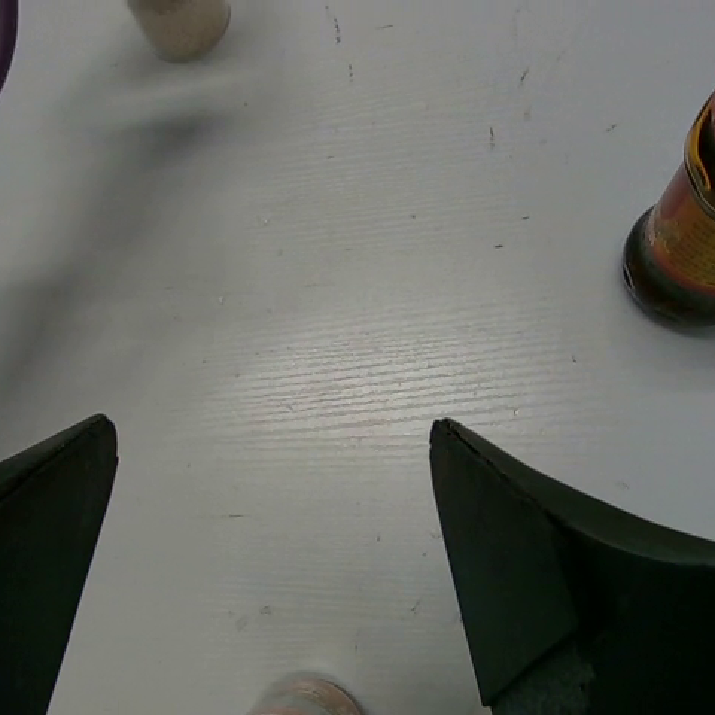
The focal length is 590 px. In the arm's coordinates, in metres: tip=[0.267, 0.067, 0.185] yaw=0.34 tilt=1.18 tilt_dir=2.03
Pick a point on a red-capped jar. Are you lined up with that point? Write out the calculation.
Red-capped jar: pixel (699, 253)
Spot straight below the gripper: (374, 485)
Offset right in the picture: about 0.141 m
Offset up in the picture: about 0.082 m
Picture right, in the arm's axes = (cos(yaw), sin(yaw)) = (cos(0.34), sin(0.34)) = (0.943, 0.333)
Picture up, in the arm's axes = (-sin(yaw), cos(yaw)) = (-0.333, 0.943)
Move = offset right * picture right + offset up * picture up = 0.141 * (0.943, 0.333) + 0.082 * (-0.333, 0.943) = (0.106, 0.124) m
New position = tip + move = (0.267, 0.067) + (0.106, 0.124) = (0.373, 0.191) m
Distance to move = sqrt(0.106^2 + 0.124^2) = 0.163 m
Lined up (within 0.02 m)? 0.163 >= 0.02, so no
